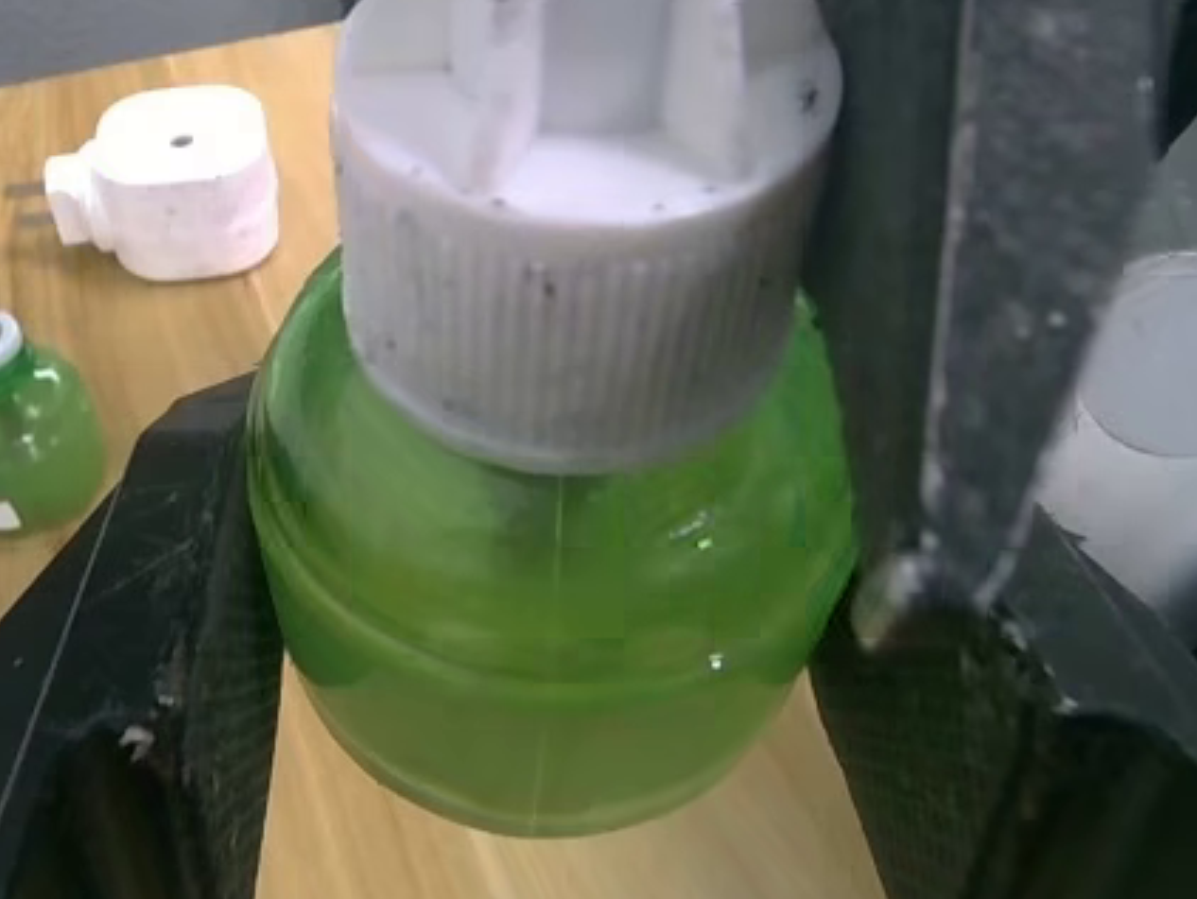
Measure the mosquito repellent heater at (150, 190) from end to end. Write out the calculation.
Actual span ≈ 7.4 cm
Edge pixels: (53, 210), (272, 166)
Span in pixels = √((272 − 53)² + (210 − 166)²) = 223 px
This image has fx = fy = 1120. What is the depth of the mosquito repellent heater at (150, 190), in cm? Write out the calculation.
Depth = focal length × actual span / span in pixels = 1120 × 7.4 / 223 = 37.2 cm
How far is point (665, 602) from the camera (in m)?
0.062
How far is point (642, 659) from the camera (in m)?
0.063
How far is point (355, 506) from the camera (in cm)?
6.4
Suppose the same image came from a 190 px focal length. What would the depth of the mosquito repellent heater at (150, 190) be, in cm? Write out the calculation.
Depth = focal length × actual span / span in pixels = 190 × 7.4 / 223 = 6.3 cm
